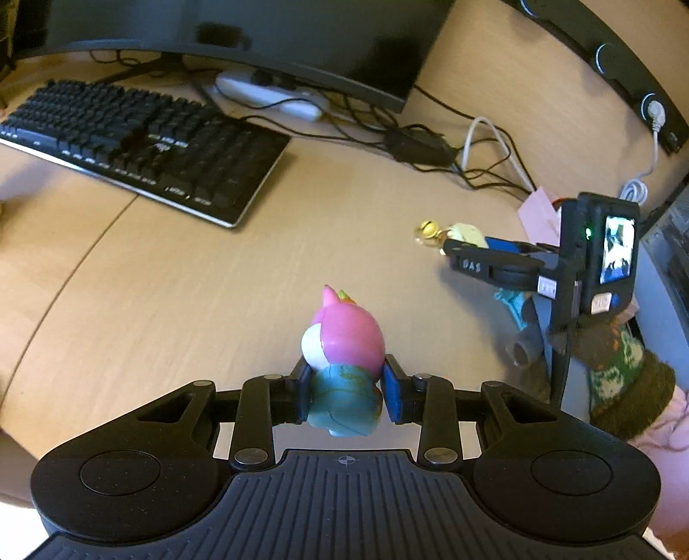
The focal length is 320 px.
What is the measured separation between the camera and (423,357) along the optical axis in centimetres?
26.4

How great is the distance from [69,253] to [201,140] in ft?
0.536

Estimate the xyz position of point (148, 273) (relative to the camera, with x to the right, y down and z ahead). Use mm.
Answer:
(-156, -14, 220)

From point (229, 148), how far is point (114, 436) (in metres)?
0.282

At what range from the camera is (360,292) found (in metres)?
0.280

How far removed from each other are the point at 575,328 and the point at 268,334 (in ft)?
0.752

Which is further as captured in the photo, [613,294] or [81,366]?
[613,294]

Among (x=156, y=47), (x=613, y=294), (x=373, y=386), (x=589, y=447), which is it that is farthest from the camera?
(x=156, y=47)

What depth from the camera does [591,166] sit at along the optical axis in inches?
17.68

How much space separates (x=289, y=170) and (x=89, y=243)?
227 millimetres

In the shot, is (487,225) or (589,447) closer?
(589,447)

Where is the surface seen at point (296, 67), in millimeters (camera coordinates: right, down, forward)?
(-58, -256, 306)

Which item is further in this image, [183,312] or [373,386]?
[183,312]

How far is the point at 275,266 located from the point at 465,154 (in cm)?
32.6

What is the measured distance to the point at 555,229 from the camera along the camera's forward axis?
0.400m

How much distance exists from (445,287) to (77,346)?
0.331 m

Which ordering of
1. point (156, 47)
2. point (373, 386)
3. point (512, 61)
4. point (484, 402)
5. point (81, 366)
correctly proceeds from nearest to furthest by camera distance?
point (484, 402) → point (373, 386) → point (81, 366) → point (156, 47) → point (512, 61)

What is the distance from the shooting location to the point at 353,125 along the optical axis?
46.1cm

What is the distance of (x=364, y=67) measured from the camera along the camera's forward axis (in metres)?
0.302

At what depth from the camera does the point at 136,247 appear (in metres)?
0.227

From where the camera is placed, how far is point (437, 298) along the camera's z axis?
30.8 centimetres

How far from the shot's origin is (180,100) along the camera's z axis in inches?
10.93

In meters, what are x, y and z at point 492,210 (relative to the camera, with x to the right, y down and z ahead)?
(0.228, -0.127, 0.466)
